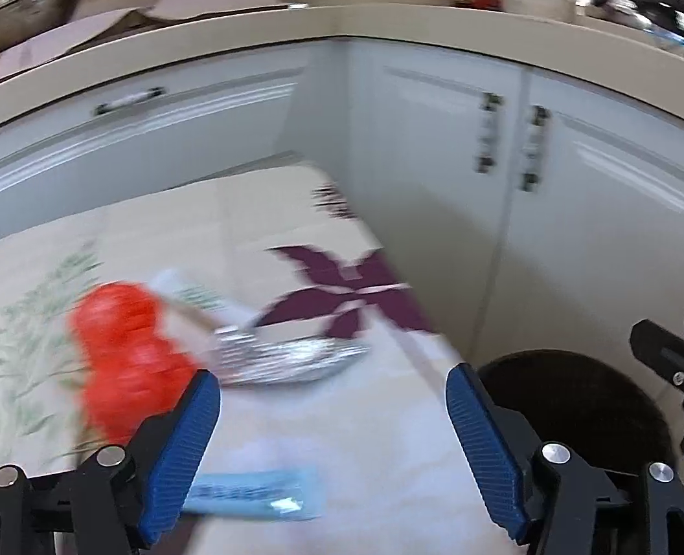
**Which is the far one, the light blue packet seen at (255,493) or the floral tablecloth seen at (2,358)? Answer in JSON.**
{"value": "floral tablecloth"}

**Which is the far one, point (497,85) or the beige counter seen at (326,21)? Answer in JSON.**
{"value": "beige counter seen at (326,21)"}

**Which is the far one, the bin seen at (572,403) or the crumpled red wrapper seen at (119,351)? Answer in JSON.**
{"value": "bin"}

**Which is the far one, the silver foil wrapper seen at (287,358) or point (118,85)? Answer in JSON.**
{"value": "point (118,85)"}

**Which is the far one, point (22,214) or point (251,143)? Answer in JSON.**
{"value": "point (251,143)"}

**Which is the far one, point (215,64) or point (212,437)? Answer in JSON.**
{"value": "point (215,64)"}

